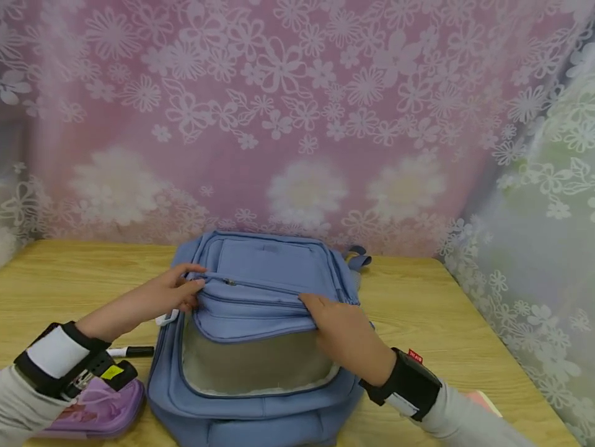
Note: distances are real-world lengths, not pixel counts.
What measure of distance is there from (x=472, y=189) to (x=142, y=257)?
2.559 ft

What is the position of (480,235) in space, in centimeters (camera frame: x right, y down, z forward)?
(42.3, 3.2, 68.0)

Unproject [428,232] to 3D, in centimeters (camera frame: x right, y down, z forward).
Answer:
(34.4, 2.7, 77.4)

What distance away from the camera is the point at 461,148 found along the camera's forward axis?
0.616 meters

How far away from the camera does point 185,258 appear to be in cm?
60.0

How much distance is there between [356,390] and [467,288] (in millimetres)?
461

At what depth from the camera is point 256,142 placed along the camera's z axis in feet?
1.838

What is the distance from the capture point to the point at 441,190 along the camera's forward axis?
0.685 meters

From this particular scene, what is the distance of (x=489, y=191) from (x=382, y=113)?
13.02 inches

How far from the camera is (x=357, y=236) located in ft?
2.490

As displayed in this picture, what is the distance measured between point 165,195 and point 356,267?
45.6 centimetres

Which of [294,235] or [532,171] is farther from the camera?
[294,235]

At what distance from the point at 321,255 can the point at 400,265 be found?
26.3 cm

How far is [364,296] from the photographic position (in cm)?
67.6

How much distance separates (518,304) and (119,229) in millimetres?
856

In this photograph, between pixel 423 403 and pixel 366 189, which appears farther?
pixel 366 189

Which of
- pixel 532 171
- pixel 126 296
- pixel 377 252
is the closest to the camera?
pixel 126 296

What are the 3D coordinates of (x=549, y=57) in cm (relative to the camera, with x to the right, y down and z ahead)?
(42.3, -30.8, 49.1)

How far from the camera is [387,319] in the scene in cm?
63.0

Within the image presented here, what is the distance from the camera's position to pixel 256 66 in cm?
47.9

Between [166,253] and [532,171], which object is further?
[166,253]

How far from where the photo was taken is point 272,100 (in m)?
0.511

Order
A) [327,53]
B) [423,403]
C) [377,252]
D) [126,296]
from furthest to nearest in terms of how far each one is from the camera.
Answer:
[377,252]
[327,53]
[126,296]
[423,403]
